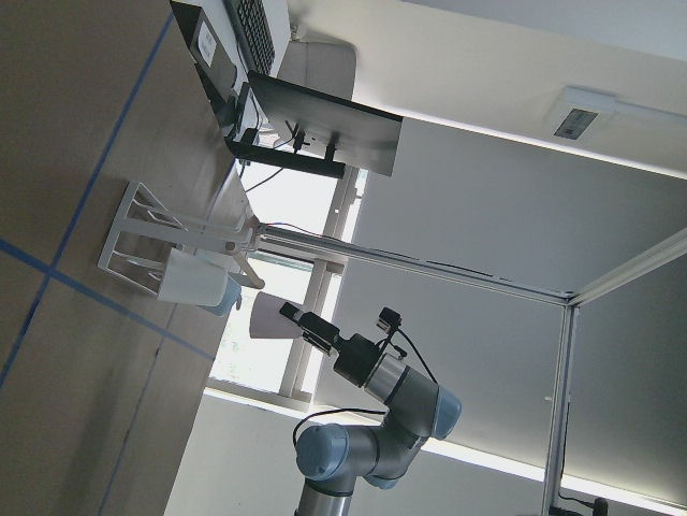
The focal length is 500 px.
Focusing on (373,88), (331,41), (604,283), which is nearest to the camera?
(604,283)

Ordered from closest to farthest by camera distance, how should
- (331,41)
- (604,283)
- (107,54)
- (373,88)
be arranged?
(107,54) → (604,283) → (331,41) → (373,88)

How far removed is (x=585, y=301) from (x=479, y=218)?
1554mm

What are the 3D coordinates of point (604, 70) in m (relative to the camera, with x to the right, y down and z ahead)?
(1.177, -0.859, 2.245)

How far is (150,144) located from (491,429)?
2.250 metres

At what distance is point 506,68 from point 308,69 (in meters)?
0.954

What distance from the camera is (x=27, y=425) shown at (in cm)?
59.7

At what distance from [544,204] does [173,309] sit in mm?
2412

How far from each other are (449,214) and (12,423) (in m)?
2.504

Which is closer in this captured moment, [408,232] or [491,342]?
[491,342]

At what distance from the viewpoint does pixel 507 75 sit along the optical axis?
7.982ft

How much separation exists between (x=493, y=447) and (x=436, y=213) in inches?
49.77

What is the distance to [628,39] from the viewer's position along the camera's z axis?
82.19 inches

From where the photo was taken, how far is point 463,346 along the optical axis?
258.8 cm

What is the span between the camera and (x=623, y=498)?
93.57 inches

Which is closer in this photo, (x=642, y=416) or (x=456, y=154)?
(x=642, y=416)

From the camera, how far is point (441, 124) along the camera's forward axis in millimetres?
2972

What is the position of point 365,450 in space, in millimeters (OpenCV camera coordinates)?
(31, 277, 728)

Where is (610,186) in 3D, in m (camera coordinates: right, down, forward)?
(1.527, -0.426, 2.860)

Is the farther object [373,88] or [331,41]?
[373,88]

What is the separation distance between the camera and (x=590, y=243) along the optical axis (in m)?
2.777

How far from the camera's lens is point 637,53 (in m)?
2.109

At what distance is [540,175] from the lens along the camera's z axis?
9.461 ft
